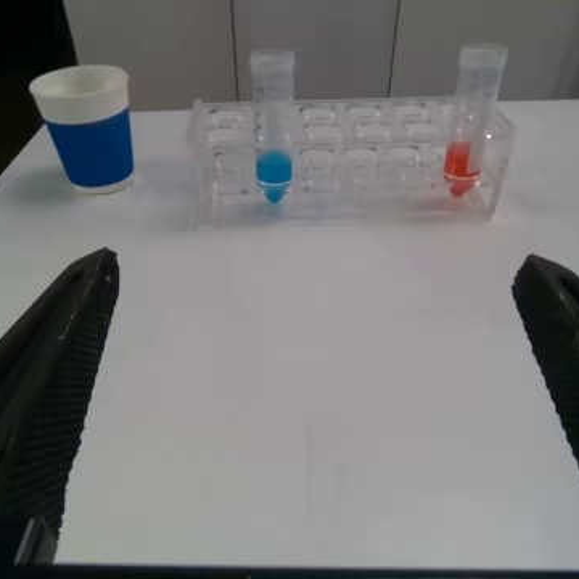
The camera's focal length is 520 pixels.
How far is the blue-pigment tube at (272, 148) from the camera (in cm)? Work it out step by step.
True size: about 11.1 cm
Opposite edges: (272, 50), (272, 203)
Size in pixels = 203 - 50 = 153 px
Distance from the camera = focal length * true size / size in pixels = 520 * 11.1 / 153 = 37.7 cm
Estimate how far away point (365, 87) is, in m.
1.347
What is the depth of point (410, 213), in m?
0.420
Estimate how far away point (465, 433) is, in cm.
26.5
